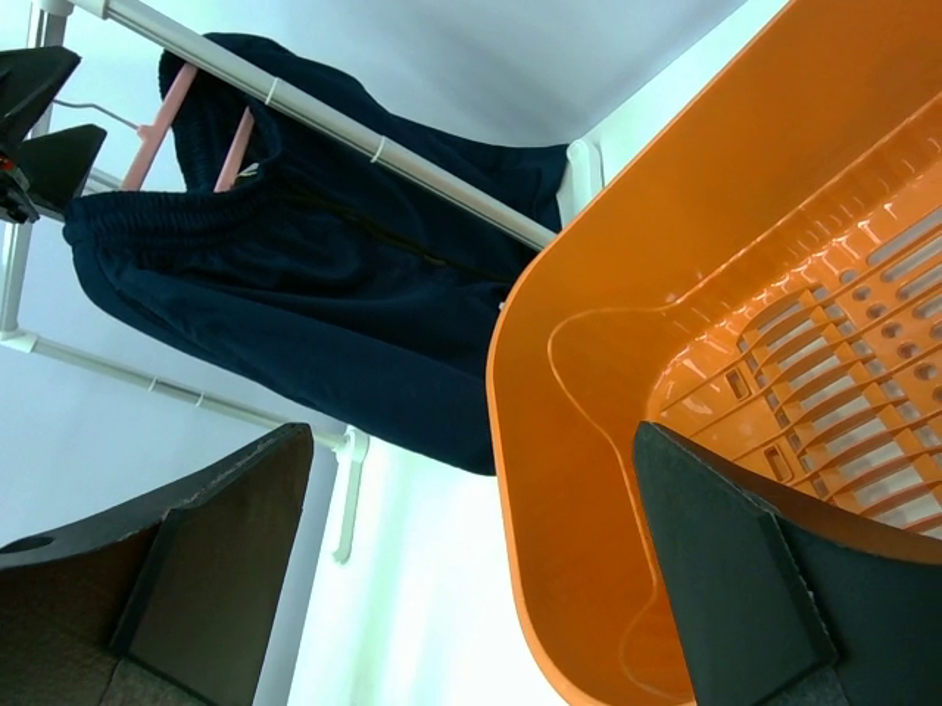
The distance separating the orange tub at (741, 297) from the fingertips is 321 mm.
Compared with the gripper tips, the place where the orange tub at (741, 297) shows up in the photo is higher.
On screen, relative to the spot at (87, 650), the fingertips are higher.
